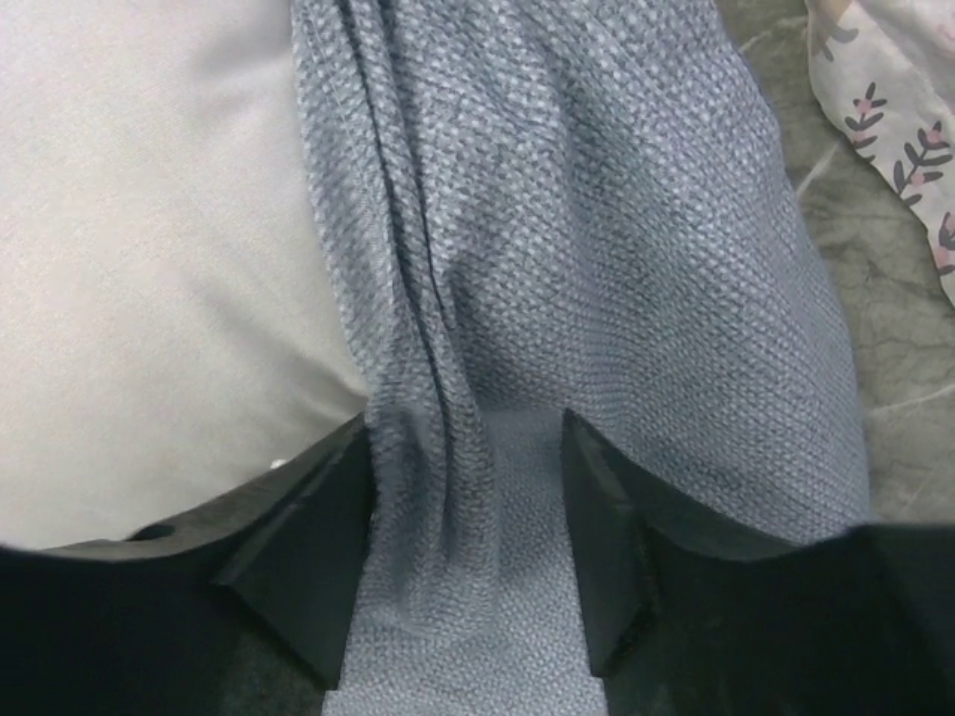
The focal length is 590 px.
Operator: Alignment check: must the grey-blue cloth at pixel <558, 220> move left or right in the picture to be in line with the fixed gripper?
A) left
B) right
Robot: A) left
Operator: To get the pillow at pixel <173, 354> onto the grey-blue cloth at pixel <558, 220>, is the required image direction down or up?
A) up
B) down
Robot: A) up
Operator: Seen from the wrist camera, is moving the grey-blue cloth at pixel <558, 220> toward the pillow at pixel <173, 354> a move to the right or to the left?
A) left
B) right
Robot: A) left
